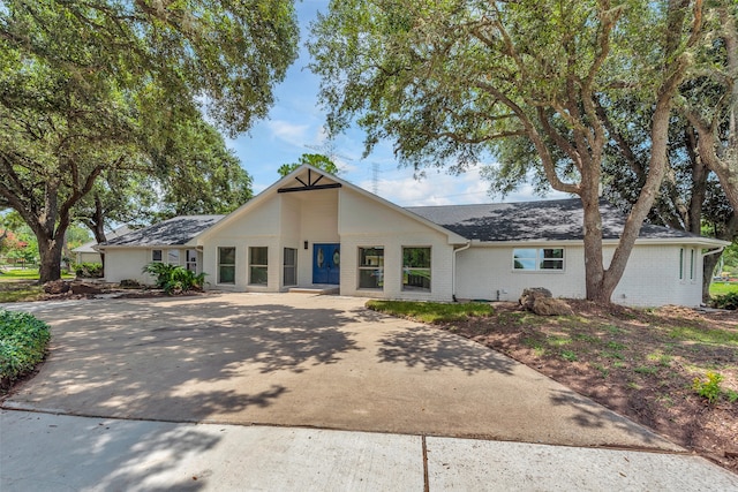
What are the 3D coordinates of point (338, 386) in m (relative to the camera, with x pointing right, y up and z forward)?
(-0.40, -1.85, 4.39)

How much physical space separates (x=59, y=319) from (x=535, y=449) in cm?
1074

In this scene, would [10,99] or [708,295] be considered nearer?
[10,99]

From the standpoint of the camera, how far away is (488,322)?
26.1 feet

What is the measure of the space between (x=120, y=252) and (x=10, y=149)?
8092mm

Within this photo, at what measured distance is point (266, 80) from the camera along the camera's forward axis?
27.5 feet

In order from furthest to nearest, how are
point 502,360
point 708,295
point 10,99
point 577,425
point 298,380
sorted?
point 708,295 > point 10,99 > point 502,360 > point 298,380 > point 577,425

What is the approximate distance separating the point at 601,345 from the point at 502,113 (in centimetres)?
993

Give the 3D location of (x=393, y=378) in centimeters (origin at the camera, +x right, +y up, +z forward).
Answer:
(35, -187, 471)

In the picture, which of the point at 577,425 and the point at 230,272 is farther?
the point at 230,272

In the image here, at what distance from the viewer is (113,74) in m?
8.20

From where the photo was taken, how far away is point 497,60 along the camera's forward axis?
28.5ft

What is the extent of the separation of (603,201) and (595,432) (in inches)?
571

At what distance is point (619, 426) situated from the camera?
3428 millimetres

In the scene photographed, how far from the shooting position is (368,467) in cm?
273

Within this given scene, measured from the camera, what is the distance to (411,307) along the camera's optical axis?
1029cm

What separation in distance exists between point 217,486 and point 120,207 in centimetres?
2994

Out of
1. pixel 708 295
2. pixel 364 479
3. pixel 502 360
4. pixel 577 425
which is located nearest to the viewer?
pixel 364 479

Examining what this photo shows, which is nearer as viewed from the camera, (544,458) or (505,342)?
(544,458)

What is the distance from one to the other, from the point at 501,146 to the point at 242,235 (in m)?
13.2

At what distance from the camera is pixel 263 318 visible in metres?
9.00

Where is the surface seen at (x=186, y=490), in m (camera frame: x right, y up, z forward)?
(-1.33, -1.78, 2.43)

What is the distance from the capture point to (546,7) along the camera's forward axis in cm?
661
